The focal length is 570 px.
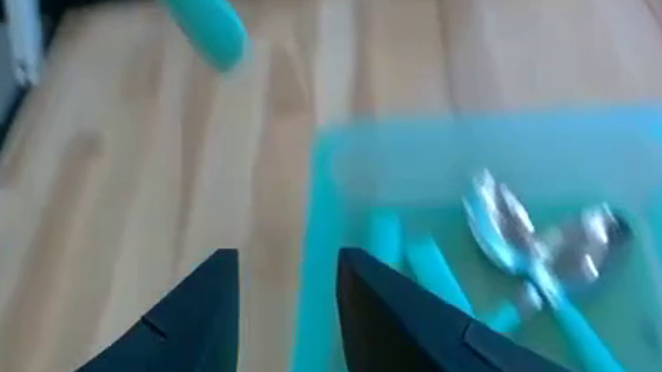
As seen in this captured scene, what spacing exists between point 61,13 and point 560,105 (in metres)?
0.489

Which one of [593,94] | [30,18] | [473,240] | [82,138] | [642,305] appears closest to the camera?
[642,305]

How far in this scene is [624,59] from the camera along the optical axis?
16.57 inches

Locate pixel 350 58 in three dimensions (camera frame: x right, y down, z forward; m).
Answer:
(0.014, -0.103, 0.464)

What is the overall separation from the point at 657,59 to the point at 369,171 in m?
0.219

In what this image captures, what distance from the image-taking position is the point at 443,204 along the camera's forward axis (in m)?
0.367

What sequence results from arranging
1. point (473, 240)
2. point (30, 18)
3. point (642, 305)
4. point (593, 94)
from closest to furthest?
point (642, 305) < point (473, 240) < point (593, 94) < point (30, 18)

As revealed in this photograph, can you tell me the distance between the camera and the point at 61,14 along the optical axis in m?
0.573

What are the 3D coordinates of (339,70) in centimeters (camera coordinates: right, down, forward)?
(0.5, -9.2, 45.7)

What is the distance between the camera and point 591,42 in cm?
43.6

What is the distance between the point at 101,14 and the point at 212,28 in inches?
17.54

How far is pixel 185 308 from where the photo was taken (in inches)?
2.98

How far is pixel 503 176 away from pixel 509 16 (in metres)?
0.172

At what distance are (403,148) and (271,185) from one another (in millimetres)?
102

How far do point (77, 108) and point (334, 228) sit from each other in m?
0.272

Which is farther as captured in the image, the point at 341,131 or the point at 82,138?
the point at 82,138

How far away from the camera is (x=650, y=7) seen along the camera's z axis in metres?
0.448

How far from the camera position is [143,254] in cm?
37.4

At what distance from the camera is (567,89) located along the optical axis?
41.2 centimetres

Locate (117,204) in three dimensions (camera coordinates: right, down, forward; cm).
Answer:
(-15.9, 1.4, 40.4)

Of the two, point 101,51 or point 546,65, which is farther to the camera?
point 101,51

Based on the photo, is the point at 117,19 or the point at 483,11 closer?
the point at 483,11

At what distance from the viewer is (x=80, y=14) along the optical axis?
0.570m
